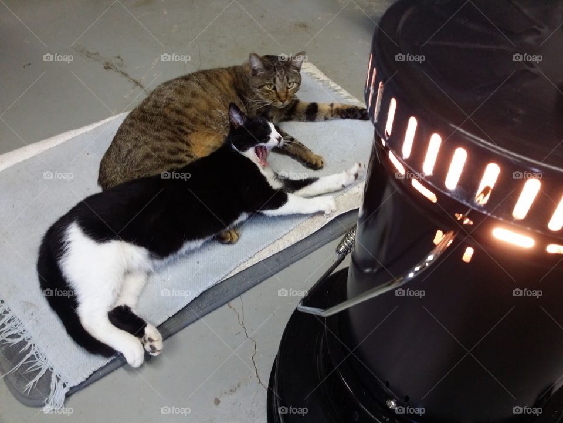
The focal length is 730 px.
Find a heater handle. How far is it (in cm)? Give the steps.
Position in the image: (384, 285)
Opposite edges: (302, 311), (458, 231)
Apparent span = √((458 - 302)² + (311 - 231)²) = 175 px
Real span ≈ 23.0 cm
Distance = focal length · real span / apparent span = 730 · 23.0 / 175 = 95.9 cm
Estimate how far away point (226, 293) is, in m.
1.482
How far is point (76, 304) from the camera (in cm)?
137.0
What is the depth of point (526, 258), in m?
0.884
